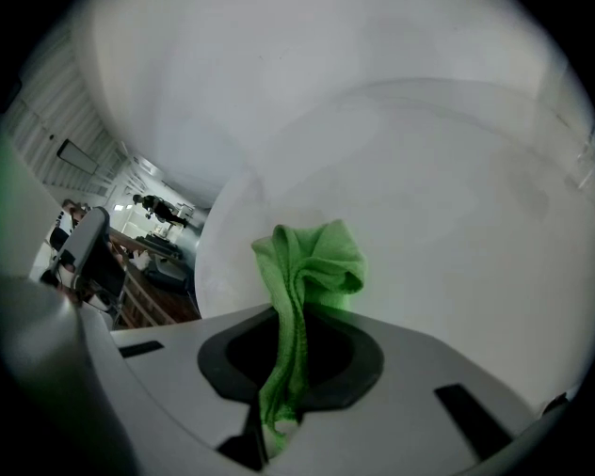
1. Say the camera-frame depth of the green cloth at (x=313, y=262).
10.2 centimeters
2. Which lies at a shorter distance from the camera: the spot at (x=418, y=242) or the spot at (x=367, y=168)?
the spot at (x=418, y=242)
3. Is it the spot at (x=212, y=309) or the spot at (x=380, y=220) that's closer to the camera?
the spot at (x=380, y=220)
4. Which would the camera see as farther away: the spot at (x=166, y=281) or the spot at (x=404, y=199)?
the spot at (x=166, y=281)
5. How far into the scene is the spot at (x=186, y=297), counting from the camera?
150.5 centimeters
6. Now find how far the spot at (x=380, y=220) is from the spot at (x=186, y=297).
221.0 centimeters
